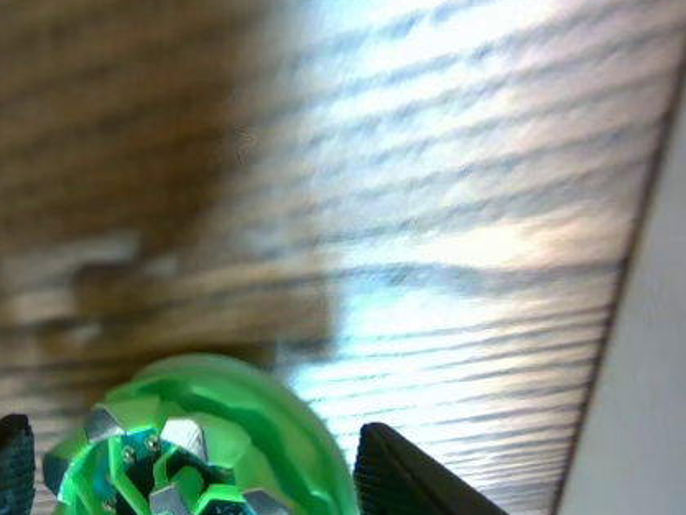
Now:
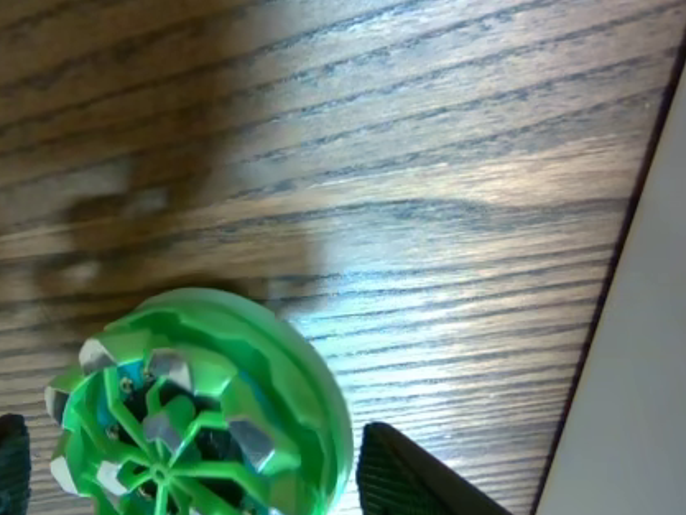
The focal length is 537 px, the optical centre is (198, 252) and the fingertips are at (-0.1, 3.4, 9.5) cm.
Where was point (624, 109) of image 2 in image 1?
[608, 179]
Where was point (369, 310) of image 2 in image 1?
[366, 373]
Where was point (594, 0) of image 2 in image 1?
[575, 77]
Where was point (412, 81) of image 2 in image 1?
[399, 153]
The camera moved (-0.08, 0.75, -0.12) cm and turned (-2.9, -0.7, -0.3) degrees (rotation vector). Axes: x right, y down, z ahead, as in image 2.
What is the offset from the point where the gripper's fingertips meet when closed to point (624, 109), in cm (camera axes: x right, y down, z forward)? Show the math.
Match in image 1: (608, 179)
Lens distortion: small
Without the rotation = (608, 179) rotated by (2.9, 0.7, 0.3) degrees = (622, 152)
Disparity in y = 152 − 109 = 43 px
Pixels from centre = 152 − 252 = -100 px
Depth = (focal length × move down − pixels from centre × move ahead) ÷ disparity = (537 × 0.75 − (-100) × (-0.12)) ÷ 43 = (402.75 − 12) ÷ 43 = 390.75 ÷ 43 = 9.1 cm
Right of the camera = (x − centre x) × depth ÷ focal length = (624 − 198) × 9.1 ÷ 537 = 7.2 cm
Down from the camera = (y − centre y) × depth ÷ focal length = (109 − 252) × 9.1 ÷ 537 = -2.4 cm
Offset = (right, down, depth) − fingertips = (7.2, -2.4, 9.1) − (-0.1, 3.4, 9.5) = (7.3, -5.8, -0.4) cm
Between the fingers? no
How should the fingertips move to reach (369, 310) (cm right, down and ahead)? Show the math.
Match in image 1: (366, 373)
Lens distortion: small
Without the rotation = (366, 373) rotated by (2.9, 0.7, 0.3) degrees = (371, 346)
Disparity in y = 346 − 310 = 36 px
Pixels from centre = 346 − 252 = 94 px
Depth = (focal length × move down − pixels from centre × move ahead) ÷ disparity = (537 × 0.75 − 94 × (-0.12)) ÷ 36 = (402.75 − (-11.28)) ÷ 36 = 414.03 ÷ 36 = 11.5 cm
Right of the camera = (x − centre x) × depth ÷ focal length = (369 − 198) × 11.5 ÷ 537 = 3.7 cm
Down from the camera = (y − centre y) × depth ÷ focal length = (310 − 252) × 11.5 ÷ 537 = 1.2 cm
Offset = (right, down, depth) − fingertips = (3.7, 1.2, 11.5) − (-0.1, 3.4, 9.5) = (3.8, -2.2, 2.0) cm
Between the fingers? no
